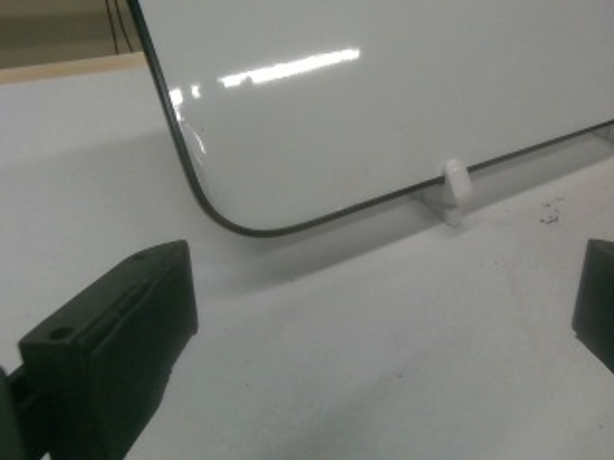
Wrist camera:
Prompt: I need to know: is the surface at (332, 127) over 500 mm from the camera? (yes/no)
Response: no

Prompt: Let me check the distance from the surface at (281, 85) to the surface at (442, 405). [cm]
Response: 14.6 cm

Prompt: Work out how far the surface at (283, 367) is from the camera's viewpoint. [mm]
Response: 165 mm

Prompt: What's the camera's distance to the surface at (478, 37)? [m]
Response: 0.214 m

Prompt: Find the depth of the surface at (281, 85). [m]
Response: 0.182 m

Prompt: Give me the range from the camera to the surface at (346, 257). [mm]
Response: 207 mm

